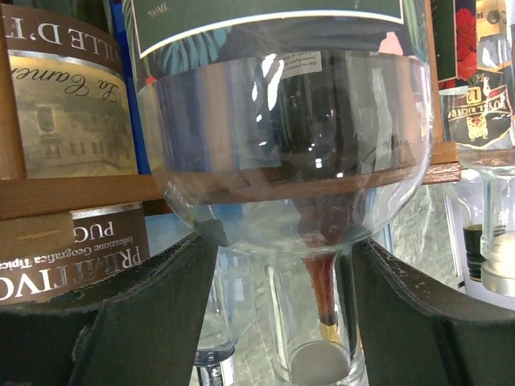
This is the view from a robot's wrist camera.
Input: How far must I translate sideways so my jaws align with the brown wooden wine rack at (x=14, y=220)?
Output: 5.7cm to the left.
